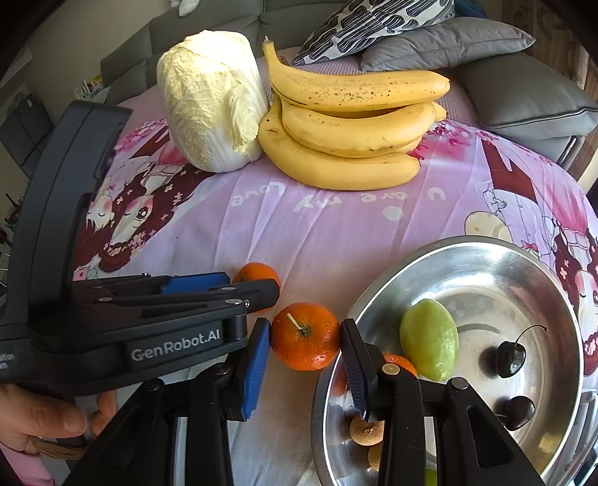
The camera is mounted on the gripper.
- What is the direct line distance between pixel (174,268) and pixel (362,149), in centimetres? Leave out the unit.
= 20.9
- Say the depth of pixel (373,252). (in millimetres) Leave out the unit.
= 181
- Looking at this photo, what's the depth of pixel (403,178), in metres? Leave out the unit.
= 0.214
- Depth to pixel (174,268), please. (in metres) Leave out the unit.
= 0.208
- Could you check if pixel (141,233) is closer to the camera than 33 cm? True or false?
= true
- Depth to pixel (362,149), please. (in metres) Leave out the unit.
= 0.192
